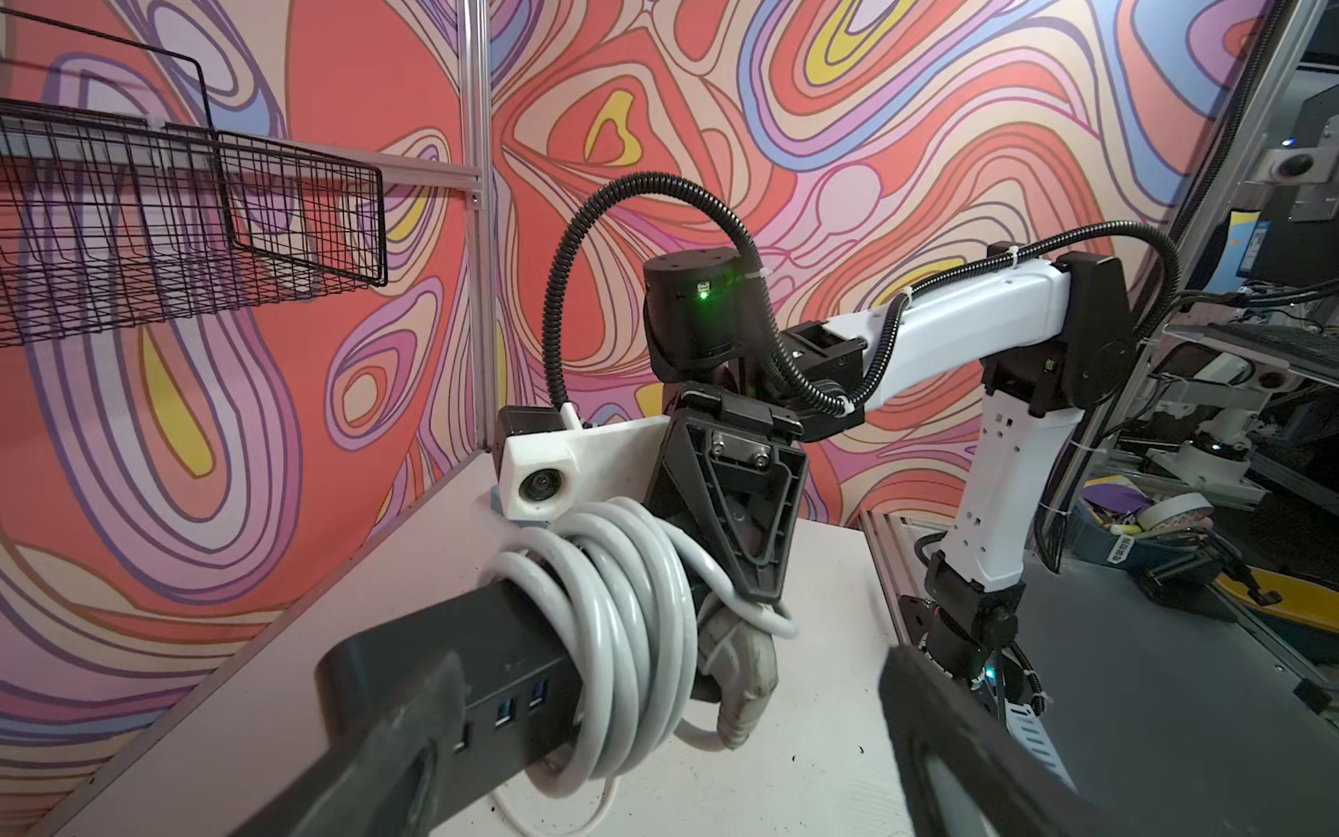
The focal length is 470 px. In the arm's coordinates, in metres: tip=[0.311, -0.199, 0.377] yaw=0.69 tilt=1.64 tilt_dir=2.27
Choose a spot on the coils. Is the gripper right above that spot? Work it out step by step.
Coils: pixel (622, 580)
Where the gripper would land: below the picture
Offset right in the picture ≈ -0.013 m
Offset up in the picture ≈ 0.041 m
Picture right, in the arm's axes = (cos(yaw), sin(yaw)) = (cos(0.69), sin(0.69)) = (0.771, 0.637)
Picture up, in the arm's axes = (-sin(yaw), cos(yaw)) = (-0.637, 0.771)
Move = offset right · picture right + offset up · picture up = -0.013 · (0.771, 0.637) + 0.041 · (-0.637, 0.771) = (-0.036, 0.023) m
Target = tip + move = (0.311, -0.199) + (-0.036, 0.023) = (0.275, -0.176) m
Distance to move = √((-0.036)² + 0.023²) = 0.043 m
Lined up (within 0.02 m)? 0.043 ≥ 0.02, so no
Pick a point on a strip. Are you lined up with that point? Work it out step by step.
Strip: pixel (475, 626)
Where the gripper would land: below the picture
Offset right in the picture ≈ -0.052 m
Offset up in the picture ≈ 0.030 m
Picture right, in the arm's axes = (cos(yaw), sin(yaw)) = (cos(0.69), sin(0.69)) = (0.771, 0.637)
Picture up, in the arm's axes = (-sin(yaw), cos(yaw)) = (-0.637, 0.771)
Move = offset right · picture right + offset up · picture up = -0.052 · (0.771, 0.637) + 0.030 · (-0.637, 0.771) = (-0.059, -0.010) m
Target = tip + move = (0.311, -0.199) + (-0.059, -0.010) = (0.252, -0.209) m
Distance to move = √((-0.059)² + (-0.010)²) = 0.060 m
Lined up (within 0.02 m)? 0.060 ≥ 0.02, so no
